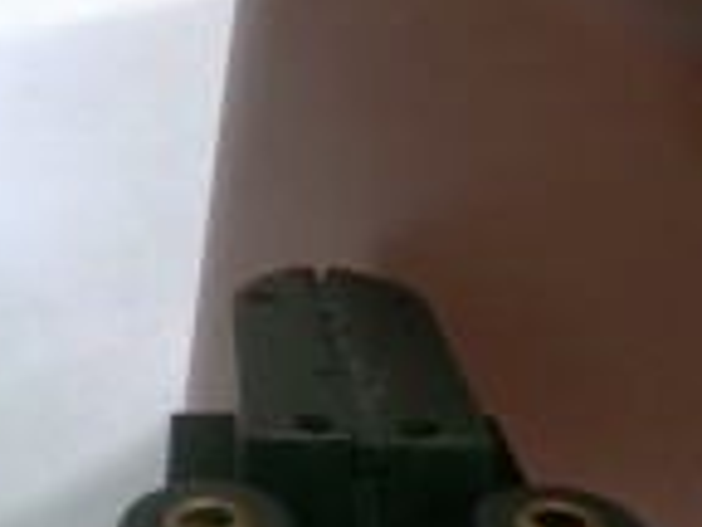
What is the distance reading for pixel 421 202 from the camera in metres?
0.109

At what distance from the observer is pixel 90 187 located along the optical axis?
0.218 metres

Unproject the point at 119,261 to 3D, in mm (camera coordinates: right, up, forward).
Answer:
(-46, 0, 206)

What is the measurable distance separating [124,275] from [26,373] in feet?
0.099

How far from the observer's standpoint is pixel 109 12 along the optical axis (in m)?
0.259

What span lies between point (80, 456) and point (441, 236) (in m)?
0.093

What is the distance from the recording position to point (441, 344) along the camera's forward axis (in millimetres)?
101

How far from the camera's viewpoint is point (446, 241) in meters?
0.107

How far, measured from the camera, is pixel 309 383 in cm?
9.1

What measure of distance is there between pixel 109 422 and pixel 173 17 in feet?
0.392

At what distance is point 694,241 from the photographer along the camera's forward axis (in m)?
0.086

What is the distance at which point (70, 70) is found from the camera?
24.2cm

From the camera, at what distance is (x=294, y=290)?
4.47 inches

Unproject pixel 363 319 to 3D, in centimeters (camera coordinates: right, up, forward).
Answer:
(0.1, -0.6, 10.5)

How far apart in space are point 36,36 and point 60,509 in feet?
0.412

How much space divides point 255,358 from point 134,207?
129 millimetres

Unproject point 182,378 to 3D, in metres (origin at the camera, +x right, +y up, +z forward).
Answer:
(-0.031, -0.021, 0.191)
